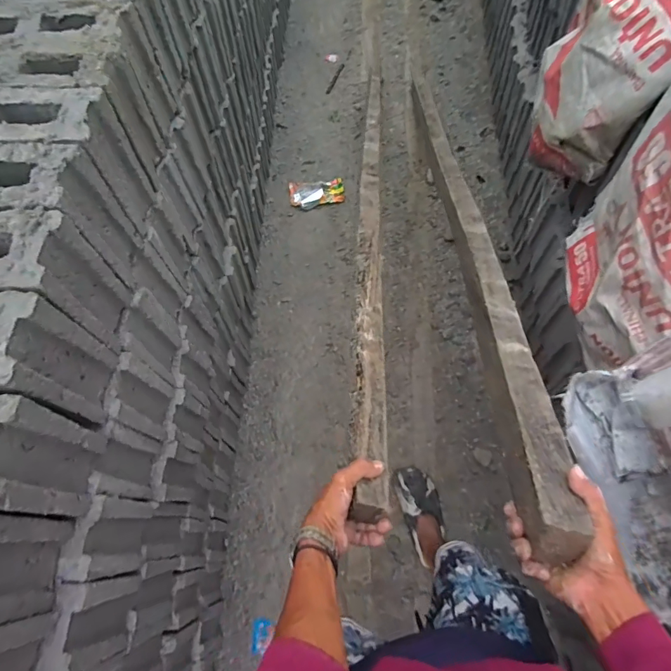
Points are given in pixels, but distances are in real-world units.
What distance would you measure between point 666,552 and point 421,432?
774mm

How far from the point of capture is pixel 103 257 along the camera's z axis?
577 millimetres

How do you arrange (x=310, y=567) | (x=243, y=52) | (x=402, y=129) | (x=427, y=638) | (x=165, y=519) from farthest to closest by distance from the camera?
1. (x=402, y=129)
2. (x=243, y=52)
3. (x=165, y=519)
4. (x=427, y=638)
5. (x=310, y=567)

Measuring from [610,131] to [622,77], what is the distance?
3.48 inches

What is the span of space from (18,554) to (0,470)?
12.7cm

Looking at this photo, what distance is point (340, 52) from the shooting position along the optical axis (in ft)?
7.320

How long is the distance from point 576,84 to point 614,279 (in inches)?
14.67

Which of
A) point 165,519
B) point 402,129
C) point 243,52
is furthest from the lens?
point 402,129

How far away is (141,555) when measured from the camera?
701 millimetres

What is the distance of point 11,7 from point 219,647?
1.424 m

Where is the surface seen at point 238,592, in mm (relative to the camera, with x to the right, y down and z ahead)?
(-272, 717, 1232)

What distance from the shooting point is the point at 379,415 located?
0.645 meters

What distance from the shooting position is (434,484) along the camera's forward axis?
131.4 centimetres

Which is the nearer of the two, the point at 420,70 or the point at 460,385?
the point at 460,385

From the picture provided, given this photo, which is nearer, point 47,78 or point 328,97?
point 47,78

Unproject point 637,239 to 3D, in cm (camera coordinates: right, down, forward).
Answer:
(44.6, -14.2, 65.2)

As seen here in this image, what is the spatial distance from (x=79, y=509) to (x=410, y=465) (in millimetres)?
1004

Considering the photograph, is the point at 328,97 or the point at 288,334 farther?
the point at 328,97

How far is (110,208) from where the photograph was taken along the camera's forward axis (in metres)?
0.610

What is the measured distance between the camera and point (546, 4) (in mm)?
1273

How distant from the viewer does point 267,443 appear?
1.391 metres

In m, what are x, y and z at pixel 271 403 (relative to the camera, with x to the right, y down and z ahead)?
(-0.210, 0.223, 1.440)

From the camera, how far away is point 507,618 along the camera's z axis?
615 millimetres
